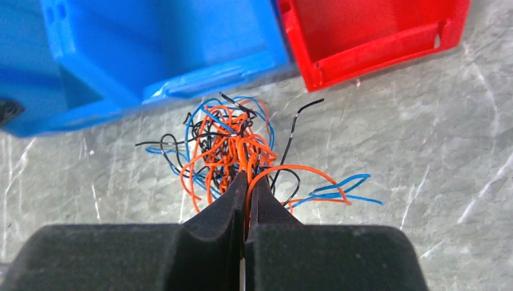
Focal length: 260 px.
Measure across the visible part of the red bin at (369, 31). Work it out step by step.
Physical span ≈ 12.8 cm
Edges: (291, 46), (455, 46)
Apparent span = 455 - 291 = 164 px
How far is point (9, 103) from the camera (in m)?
0.256
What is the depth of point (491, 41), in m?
0.218
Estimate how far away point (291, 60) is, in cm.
21.4
